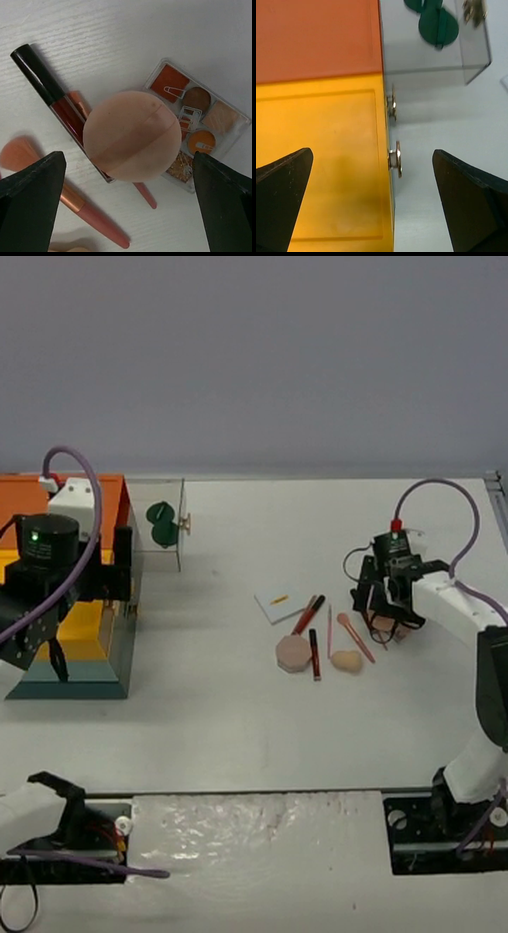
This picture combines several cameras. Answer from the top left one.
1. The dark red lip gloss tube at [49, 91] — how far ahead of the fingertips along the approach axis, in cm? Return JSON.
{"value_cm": 3.9}
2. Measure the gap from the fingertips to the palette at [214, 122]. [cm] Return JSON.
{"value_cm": 6.5}
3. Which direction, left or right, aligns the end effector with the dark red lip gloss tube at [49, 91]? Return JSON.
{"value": "left"}
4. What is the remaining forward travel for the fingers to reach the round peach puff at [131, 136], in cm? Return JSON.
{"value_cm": 1.5}
